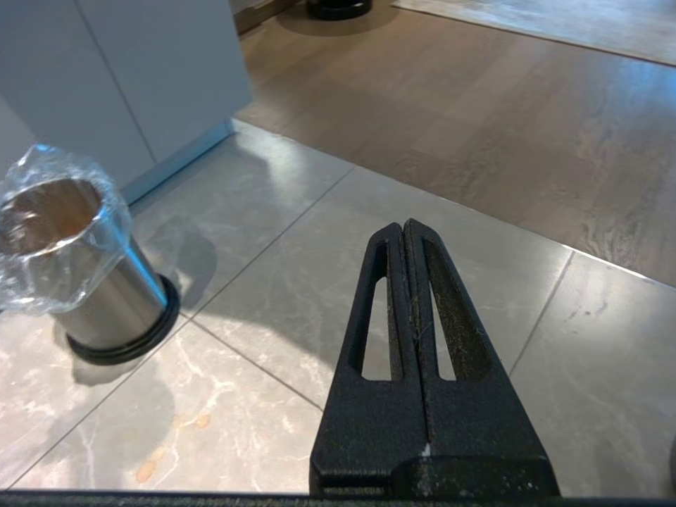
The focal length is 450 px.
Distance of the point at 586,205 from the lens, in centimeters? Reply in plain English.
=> Roughly 105 cm.
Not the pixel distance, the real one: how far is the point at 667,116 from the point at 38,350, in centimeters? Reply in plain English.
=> Approximately 170 cm.
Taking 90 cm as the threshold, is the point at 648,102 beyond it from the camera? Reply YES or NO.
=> YES
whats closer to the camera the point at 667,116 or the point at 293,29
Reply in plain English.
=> The point at 667,116 is in front.
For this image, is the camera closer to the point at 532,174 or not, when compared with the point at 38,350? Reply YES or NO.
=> NO
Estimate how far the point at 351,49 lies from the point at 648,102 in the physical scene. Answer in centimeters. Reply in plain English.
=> approx 101 cm
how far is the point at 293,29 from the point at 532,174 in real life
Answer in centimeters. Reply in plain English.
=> Somewhere around 118 cm.
